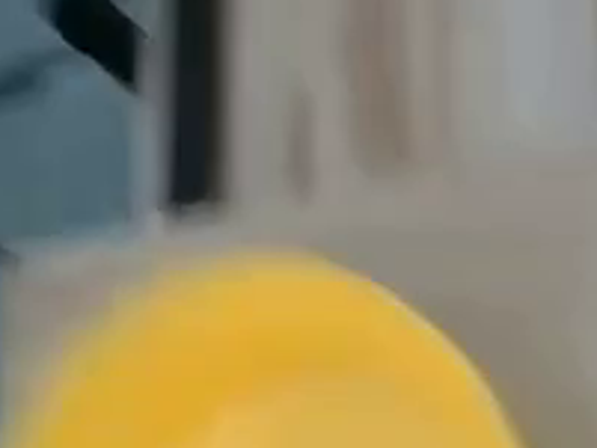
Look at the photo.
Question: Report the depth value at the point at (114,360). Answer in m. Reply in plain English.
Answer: Approximately 0.208 m.

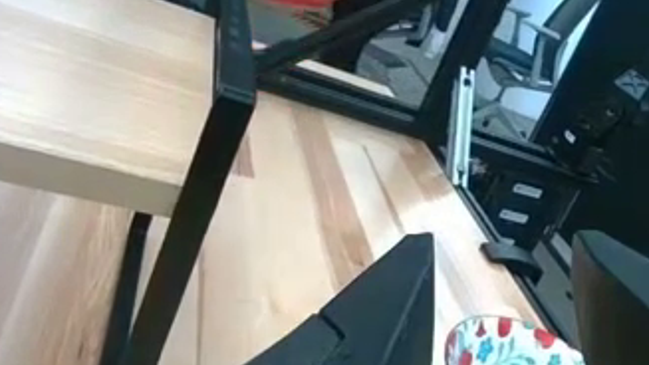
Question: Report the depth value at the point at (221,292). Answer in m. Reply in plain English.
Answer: Approximately 0.406 m.

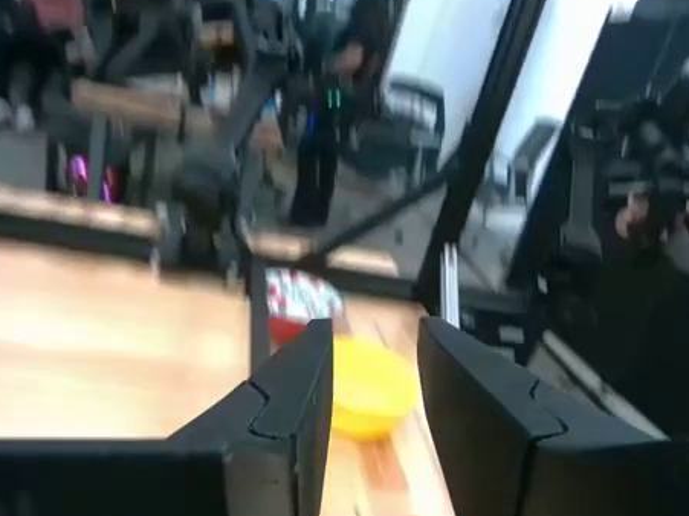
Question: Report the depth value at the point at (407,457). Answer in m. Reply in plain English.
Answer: Approximately 0.474 m.

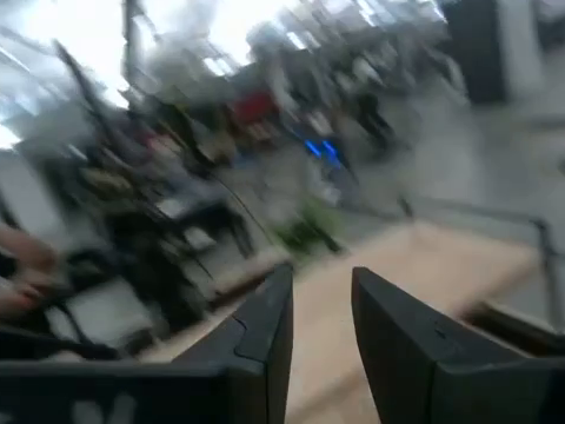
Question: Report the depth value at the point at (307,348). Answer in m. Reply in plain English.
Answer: Approximately 0.355 m.

